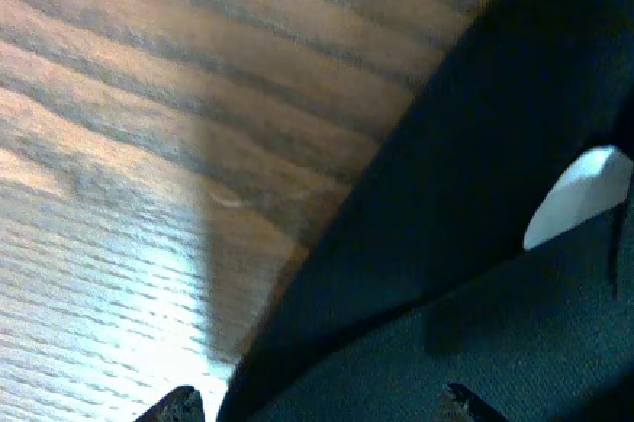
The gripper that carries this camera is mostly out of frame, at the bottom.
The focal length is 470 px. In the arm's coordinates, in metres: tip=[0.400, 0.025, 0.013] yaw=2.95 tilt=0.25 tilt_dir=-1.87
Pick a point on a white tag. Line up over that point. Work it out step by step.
White tag: pixel (588, 192)
Going straight down, the gripper lands at: (314, 369)
Gap right in the image ~ 0.062 m
Gap up in the image ~ 0.043 m
Image right, in the arm's axes = (cos(yaw), sin(yaw)) = (cos(2.95), sin(2.95)) = (-0.982, 0.190)
Image up, in the arm's axes = (-sin(yaw), cos(yaw)) = (-0.190, -0.982)
Move = gap right * image right + gap up * image up = 0.062 * (-0.982, 0.190) + 0.043 * (-0.190, -0.982) = (-0.069, -0.030) m
Goal = tip + move = (0.400, 0.025) + (-0.069, -0.030) = (0.331, -0.005) m
Distance to move = sqrt((-0.069)**2 + (-0.030)**2) = 0.075 m
Already lined up (within 0.02 m)? 0.075 >= 0.02, so no
